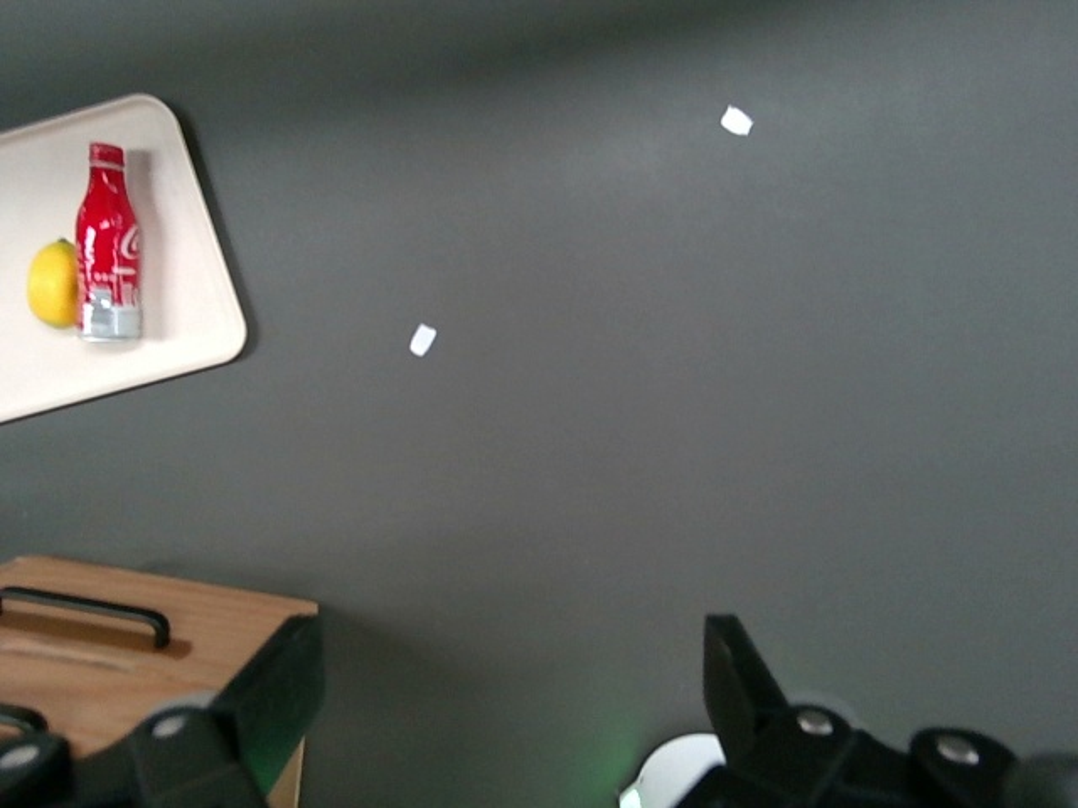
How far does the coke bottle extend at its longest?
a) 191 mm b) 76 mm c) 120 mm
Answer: a
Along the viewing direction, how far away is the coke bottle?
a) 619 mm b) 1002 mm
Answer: a
